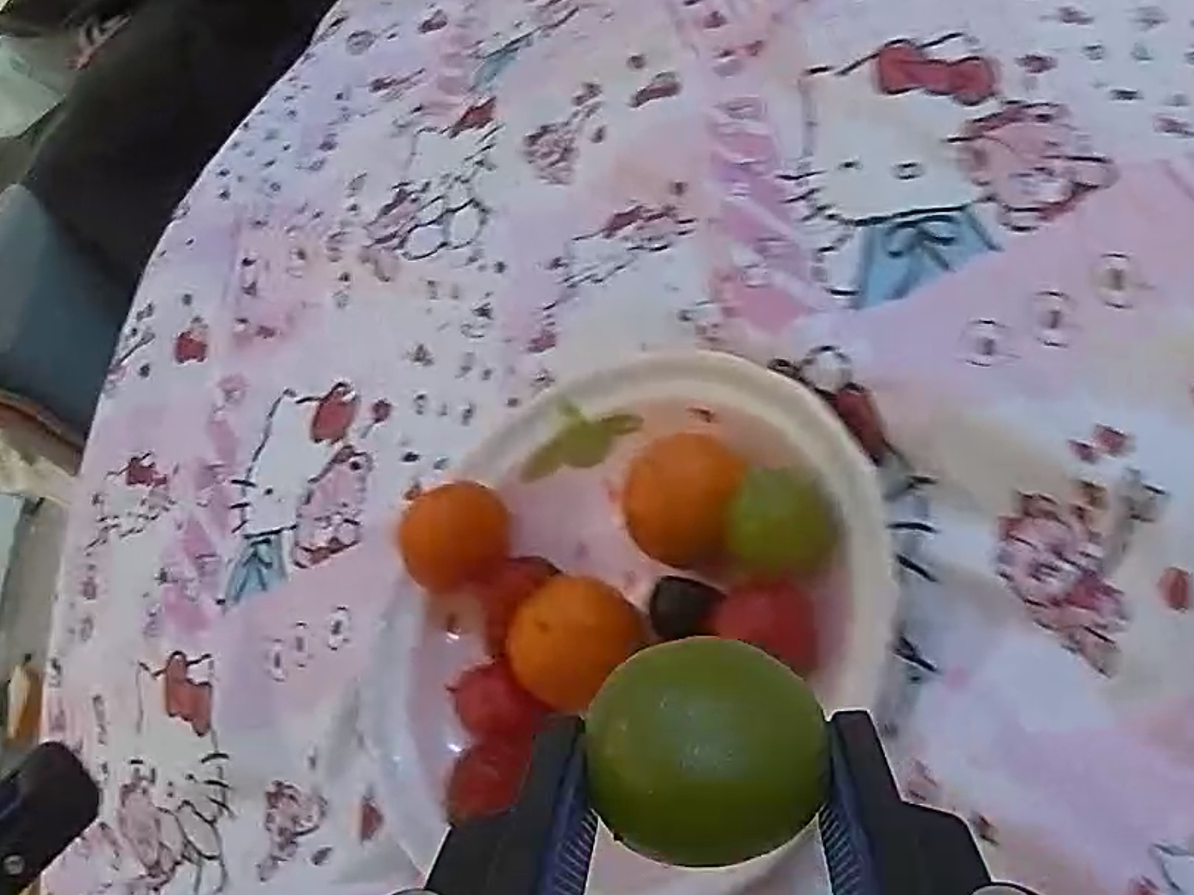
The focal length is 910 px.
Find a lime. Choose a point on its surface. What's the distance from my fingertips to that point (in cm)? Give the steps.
Where the fingertips would meet: at (714, 761), depth ~ 12.9 cm
Lime: at (708, 770), depth ~ 10.5 cm
Forward = object depth - fingertip depth = 10.5 - 12.9 = -2.4 cm
Right of the fingertips ~ -0.1 cm
Down from the fingertips ~ -0.6 cm
Distance = sqrt(forward**2 + right**2 + down**2) = sqrt((-2.4)**2 + (-0.1)**2 + (-0.6)**2) = 2.5 cm
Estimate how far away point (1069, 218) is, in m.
0.26
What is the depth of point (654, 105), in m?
0.41
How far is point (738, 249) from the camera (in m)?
0.32
